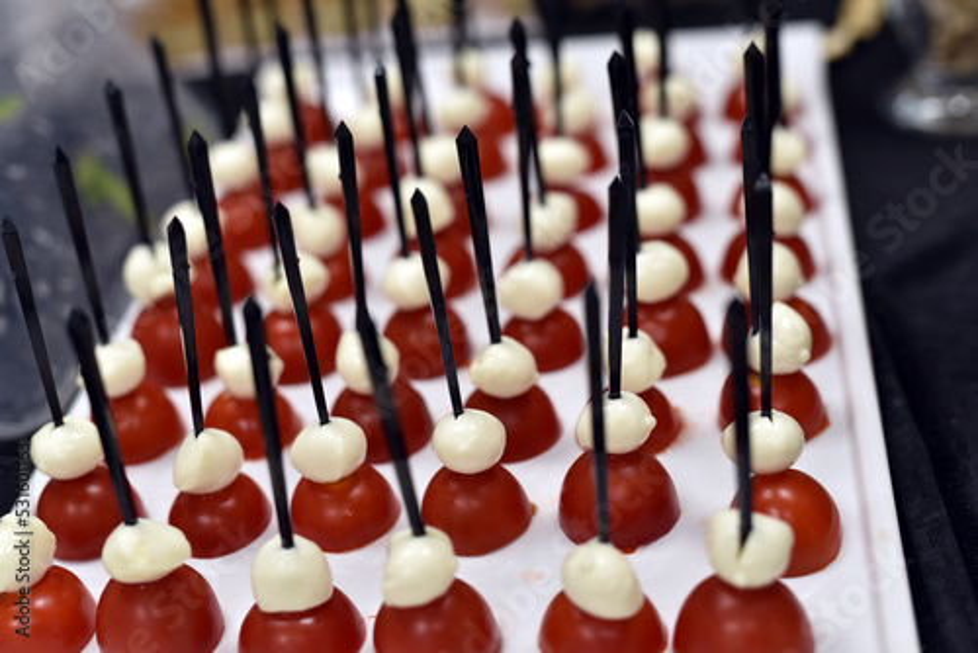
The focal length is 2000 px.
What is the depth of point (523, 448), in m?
0.519
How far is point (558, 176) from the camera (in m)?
0.641
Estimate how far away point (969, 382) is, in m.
0.562
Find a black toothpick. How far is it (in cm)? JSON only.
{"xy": [597, 409], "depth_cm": 43.7}
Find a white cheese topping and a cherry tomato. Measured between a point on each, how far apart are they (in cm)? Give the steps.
White cheese topping: pixel (143, 552), depth ≈ 45.5 cm
Cherry tomato: pixel (624, 501), depth ≈ 48.1 cm
Offset across the image ≈ 11.2 cm
Depth offset = 48.1 − 45.5 = 2.6 cm
Distance = √(offset across the image² + depth offset²) = √(11.2² + 2.6²) = 11.5 cm
